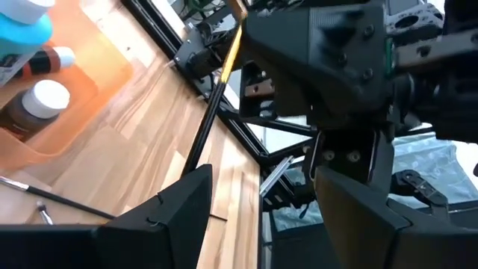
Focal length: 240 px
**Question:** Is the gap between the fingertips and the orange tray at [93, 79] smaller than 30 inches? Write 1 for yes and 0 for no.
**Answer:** 1

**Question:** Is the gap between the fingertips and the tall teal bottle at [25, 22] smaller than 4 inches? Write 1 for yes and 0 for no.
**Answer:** 0

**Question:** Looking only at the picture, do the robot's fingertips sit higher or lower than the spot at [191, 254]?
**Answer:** higher

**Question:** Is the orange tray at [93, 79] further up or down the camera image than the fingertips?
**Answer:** up

